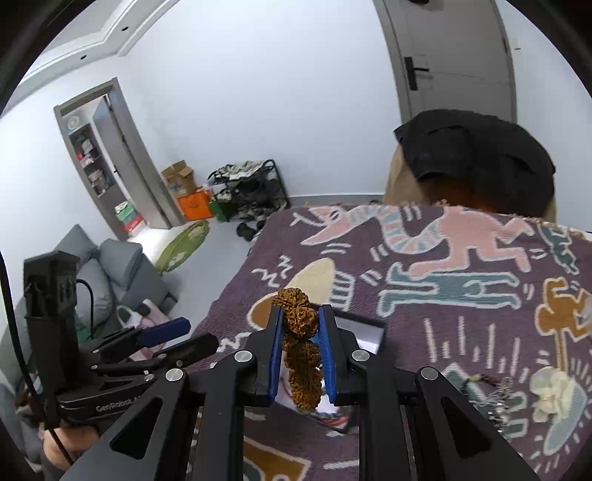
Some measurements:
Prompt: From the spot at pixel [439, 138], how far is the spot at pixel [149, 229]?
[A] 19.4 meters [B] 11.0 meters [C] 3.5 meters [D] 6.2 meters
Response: C

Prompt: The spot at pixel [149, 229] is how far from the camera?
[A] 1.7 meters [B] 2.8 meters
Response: B

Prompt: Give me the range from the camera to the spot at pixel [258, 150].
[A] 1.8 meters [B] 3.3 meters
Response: A

